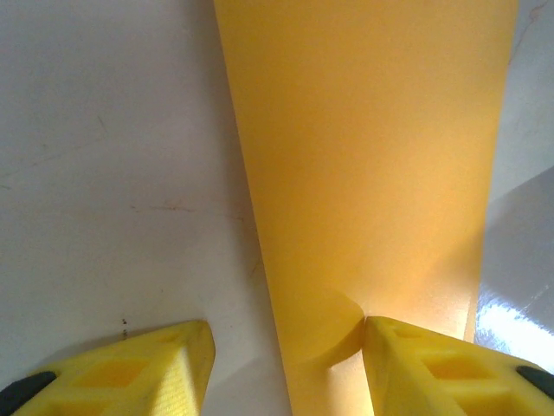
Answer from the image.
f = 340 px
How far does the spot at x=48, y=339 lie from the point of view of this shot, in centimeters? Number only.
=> 7.4
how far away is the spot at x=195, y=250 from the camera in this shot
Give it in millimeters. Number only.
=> 82
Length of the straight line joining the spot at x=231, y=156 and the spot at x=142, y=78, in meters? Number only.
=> 0.024
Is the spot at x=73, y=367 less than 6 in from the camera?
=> Yes
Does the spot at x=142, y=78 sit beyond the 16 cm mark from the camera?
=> No
